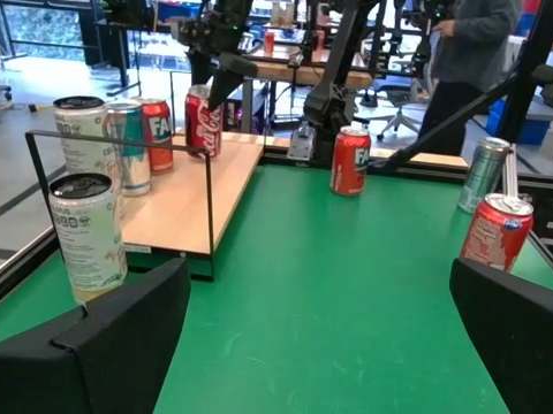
- Pushing the red can near [502, 222] away from the white can near [82, 197]: right or left, camera view?
= right
- In a horizontally flipped, selfie-style version of this photo, is the red can near [502, 222] on the right or left?
= left
